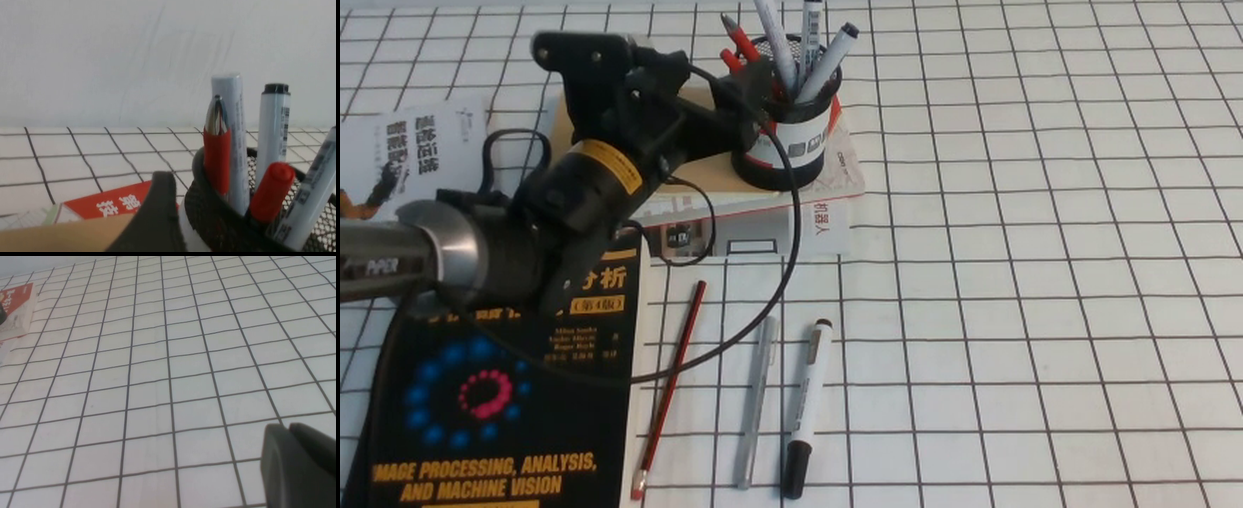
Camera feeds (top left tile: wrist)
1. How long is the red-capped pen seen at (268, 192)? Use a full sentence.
At its longest, the red-capped pen seen at (268, 192) measures roughly 2.7 cm.
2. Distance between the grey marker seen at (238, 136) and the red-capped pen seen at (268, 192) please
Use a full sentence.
Measured point to point, the grey marker seen at (238, 136) and the red-capped pen seen at (268, 192) are 4.3 cm apart.
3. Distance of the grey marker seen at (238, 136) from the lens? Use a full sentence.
From the lens, the grey marker seen at (238, 136) is about 18.5 cm away.
